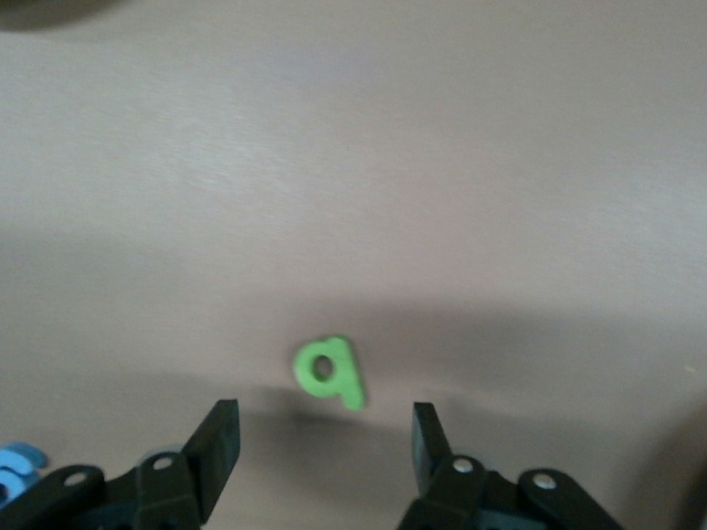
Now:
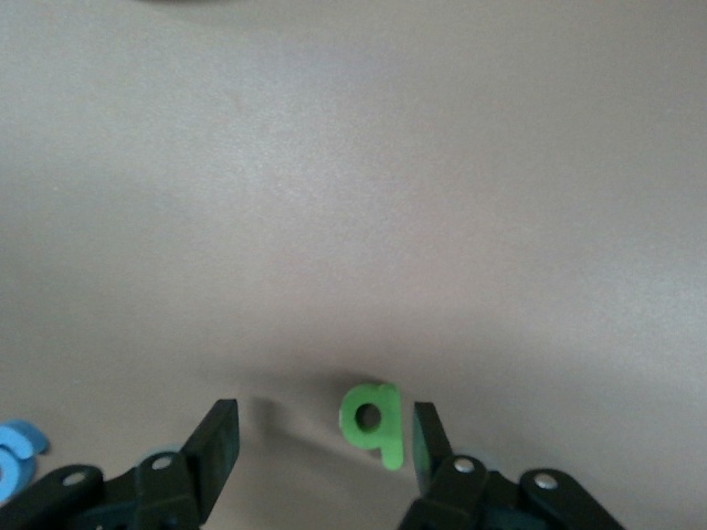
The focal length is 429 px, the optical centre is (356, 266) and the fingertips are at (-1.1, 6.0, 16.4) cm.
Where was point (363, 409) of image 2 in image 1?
[317, 361]
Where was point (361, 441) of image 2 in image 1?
[320, 389]
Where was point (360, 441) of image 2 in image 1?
[319, 390]
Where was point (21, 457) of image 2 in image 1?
[22, 474]
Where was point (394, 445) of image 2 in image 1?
[353, 389]
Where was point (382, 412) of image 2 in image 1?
[336, 361]
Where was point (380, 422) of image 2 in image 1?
[336, 370]
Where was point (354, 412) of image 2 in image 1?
[308, 365]
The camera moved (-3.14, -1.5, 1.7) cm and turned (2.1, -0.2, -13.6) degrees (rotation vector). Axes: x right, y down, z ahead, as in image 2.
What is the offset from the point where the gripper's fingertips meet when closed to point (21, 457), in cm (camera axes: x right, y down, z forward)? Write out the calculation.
In image 1: (22, 474)
Lens distortion: small
With the camera's turn undone = (22, 474) rotated by (-2.1, 0.2, 13.6) degrees = (-22, 407)
Disparity in y = 407 - 457 = -50 px
Pixels from centre = 407 - 266 = 141 px
Depth = (focal length · move down - pixels from centre · move ahead) / disparity = (429 · (-1.5) - 141 · 1.7) / (-50) = (-643.5 - 239.7) / (-50) = -883.2 / (-50) = 17.7 cm
Right of the camera ≈ -14.0 cm
Down from the camera ≈ 8.0 cm
From the fingertips = (right, down, depth) - fingertips = (-14.0, 8.0, 17.7) - (-1.1, 6.0, 16.4) = (-12.9, 2.0, 1.3) cm
Between the fingers? no
